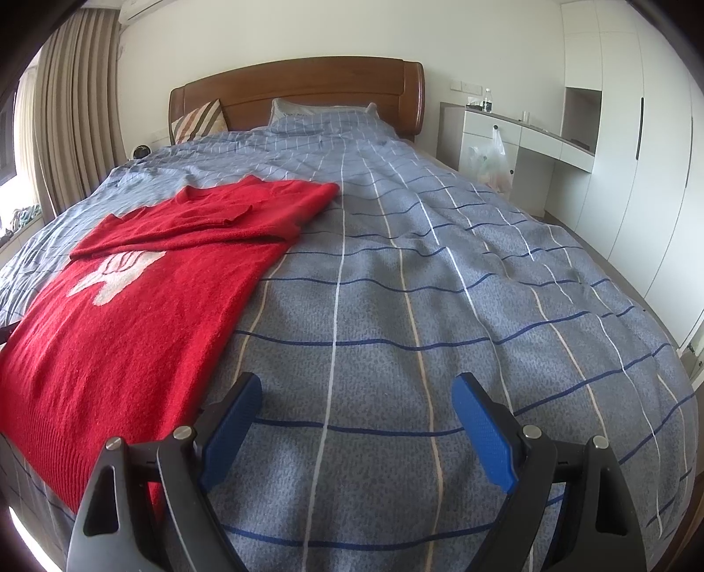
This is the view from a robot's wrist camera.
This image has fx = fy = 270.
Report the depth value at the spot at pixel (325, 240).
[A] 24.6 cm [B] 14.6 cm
A
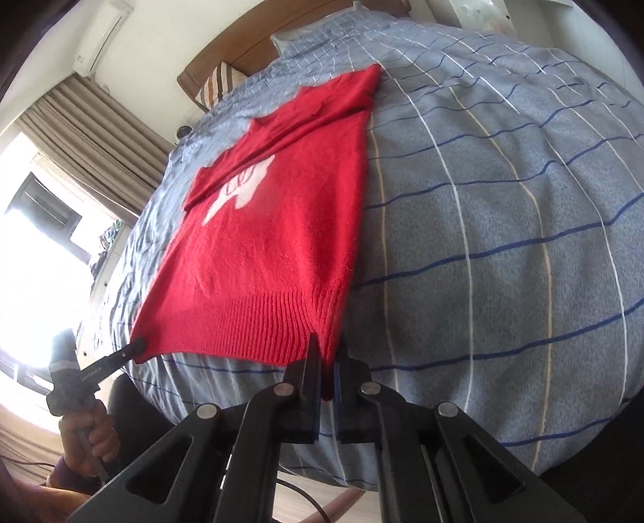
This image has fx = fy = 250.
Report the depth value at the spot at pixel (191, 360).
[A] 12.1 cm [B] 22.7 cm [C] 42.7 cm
B
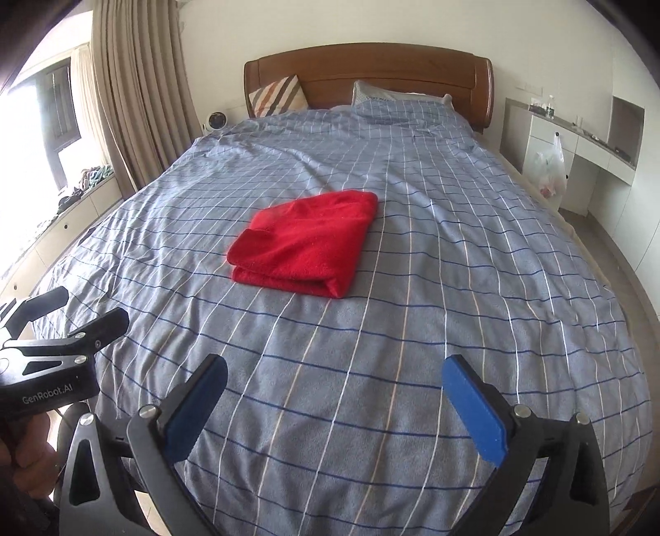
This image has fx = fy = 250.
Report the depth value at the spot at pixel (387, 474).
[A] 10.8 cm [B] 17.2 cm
B
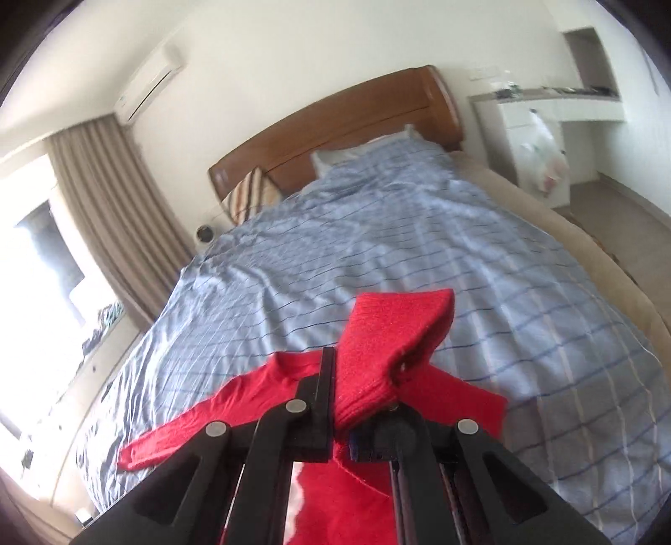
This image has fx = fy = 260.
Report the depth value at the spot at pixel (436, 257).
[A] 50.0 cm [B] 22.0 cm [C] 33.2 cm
A
